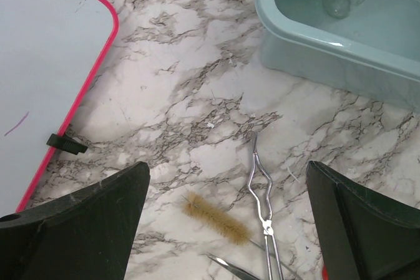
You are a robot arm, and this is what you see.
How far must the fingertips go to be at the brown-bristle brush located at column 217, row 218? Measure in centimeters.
17.9
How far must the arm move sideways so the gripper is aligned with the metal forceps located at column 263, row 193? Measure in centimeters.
right: 3.5
